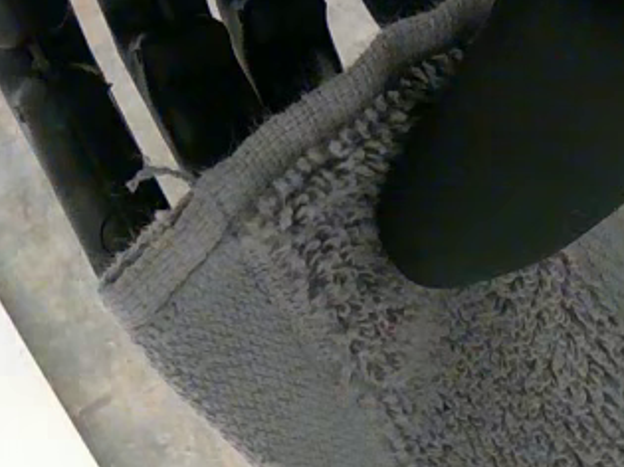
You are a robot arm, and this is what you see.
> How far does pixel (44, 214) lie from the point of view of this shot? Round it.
63 cm
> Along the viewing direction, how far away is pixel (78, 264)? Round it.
63 cm
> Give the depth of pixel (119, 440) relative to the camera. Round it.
64 cm
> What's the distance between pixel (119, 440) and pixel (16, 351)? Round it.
11 cm
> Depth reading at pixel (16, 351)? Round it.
60 cm
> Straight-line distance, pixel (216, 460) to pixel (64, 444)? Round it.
12 cm
